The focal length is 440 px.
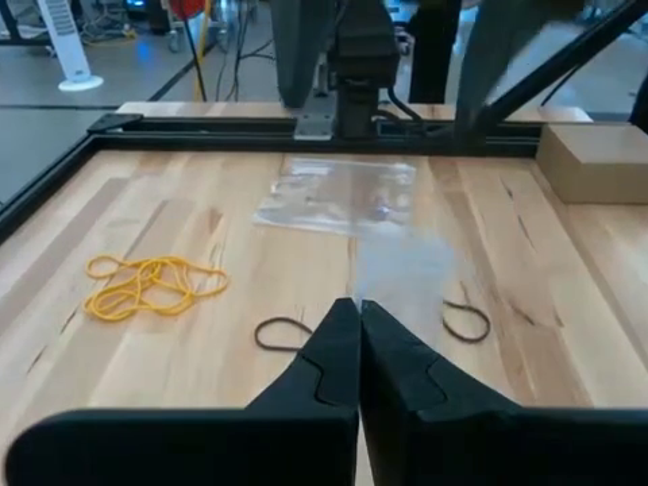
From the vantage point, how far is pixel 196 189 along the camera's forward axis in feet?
1.722

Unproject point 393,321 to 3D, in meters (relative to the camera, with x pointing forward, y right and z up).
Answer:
(0.092, 0.015, -0.017)

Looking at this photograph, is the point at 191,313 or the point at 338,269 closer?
the point at 191,313

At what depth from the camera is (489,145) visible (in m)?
0.572

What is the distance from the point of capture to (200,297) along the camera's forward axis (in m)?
0.381

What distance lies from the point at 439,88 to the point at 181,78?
2.753 m

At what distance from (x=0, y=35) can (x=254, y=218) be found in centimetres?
484.7

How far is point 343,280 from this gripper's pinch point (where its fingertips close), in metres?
0.288

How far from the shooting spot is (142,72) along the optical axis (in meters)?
3.289

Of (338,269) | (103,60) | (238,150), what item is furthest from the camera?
(103,60)

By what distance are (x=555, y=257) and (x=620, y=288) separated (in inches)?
2.29

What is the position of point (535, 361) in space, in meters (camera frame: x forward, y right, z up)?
(0.325, 0.157, -0.088)

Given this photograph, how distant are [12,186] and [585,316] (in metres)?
2.351

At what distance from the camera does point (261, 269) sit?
1.345 ft

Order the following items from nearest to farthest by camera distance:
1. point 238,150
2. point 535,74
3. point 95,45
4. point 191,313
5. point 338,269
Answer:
point 191,313 < point 338,269 < point 535,74 < point 238,150 < point 95,45

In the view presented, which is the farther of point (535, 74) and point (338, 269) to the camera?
point (535, 74)

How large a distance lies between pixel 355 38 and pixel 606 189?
1.079 ft

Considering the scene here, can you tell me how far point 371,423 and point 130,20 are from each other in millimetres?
4472

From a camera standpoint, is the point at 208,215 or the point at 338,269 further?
the point at 208,215

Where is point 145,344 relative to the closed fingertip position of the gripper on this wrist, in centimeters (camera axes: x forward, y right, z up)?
(23.2, -15.0, -6.0)

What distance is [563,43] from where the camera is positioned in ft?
1.696

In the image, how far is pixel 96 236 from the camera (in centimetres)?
45.4

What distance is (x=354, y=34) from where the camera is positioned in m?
0.522

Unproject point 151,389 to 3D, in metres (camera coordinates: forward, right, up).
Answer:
(0.309, -0.124, -0.105)

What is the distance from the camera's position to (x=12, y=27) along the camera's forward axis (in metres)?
3.509

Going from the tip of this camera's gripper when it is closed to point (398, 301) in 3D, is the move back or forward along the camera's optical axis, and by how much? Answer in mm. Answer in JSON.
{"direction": "forward", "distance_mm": 265}

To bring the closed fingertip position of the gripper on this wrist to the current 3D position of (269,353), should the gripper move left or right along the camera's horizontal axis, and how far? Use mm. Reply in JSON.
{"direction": "left", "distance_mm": 50}
